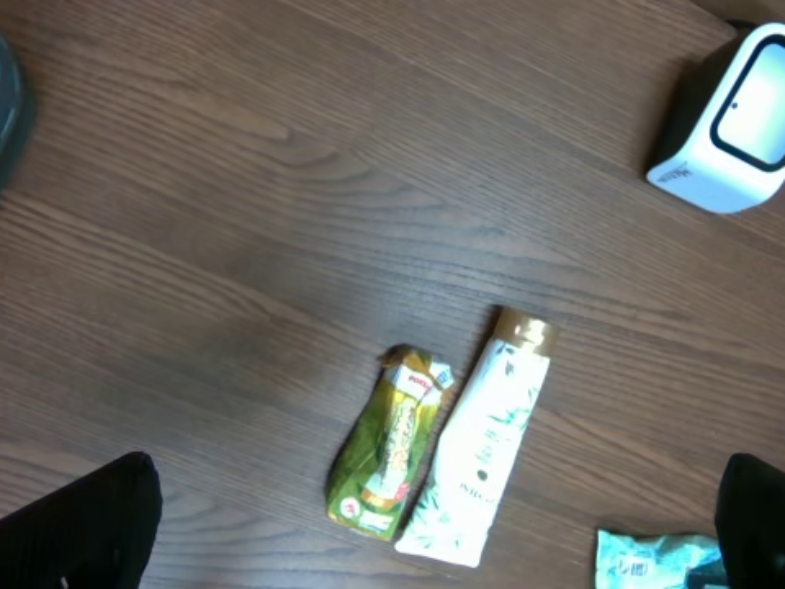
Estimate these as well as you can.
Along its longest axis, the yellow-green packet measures 13.6cm.
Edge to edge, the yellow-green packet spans 5.4cm.
